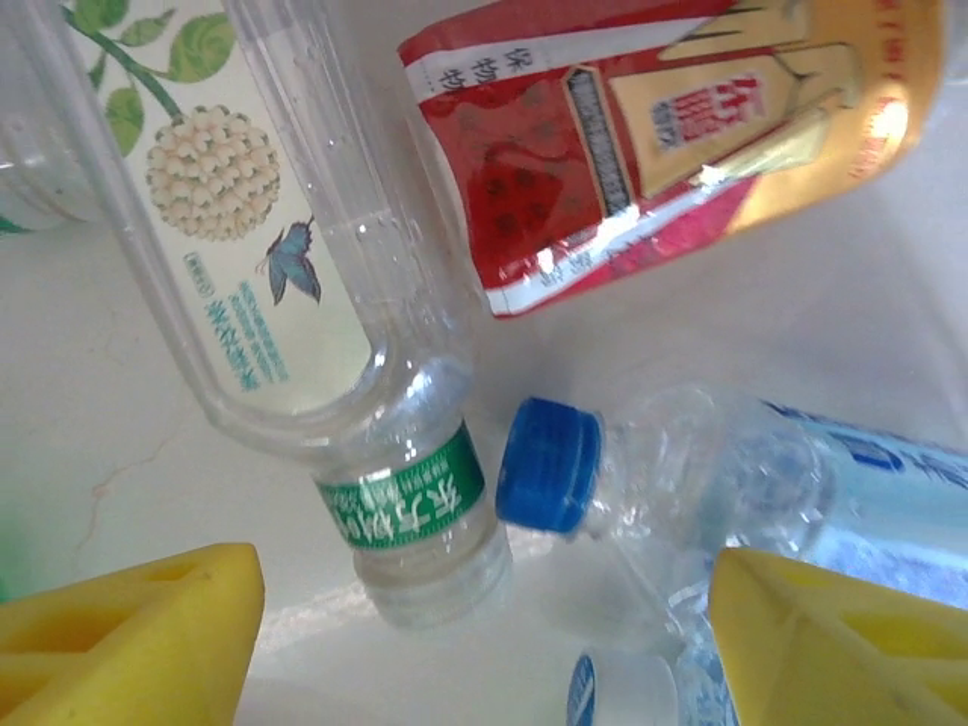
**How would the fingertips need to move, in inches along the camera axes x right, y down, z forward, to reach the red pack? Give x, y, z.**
(0.9, -2.9, 0.4)

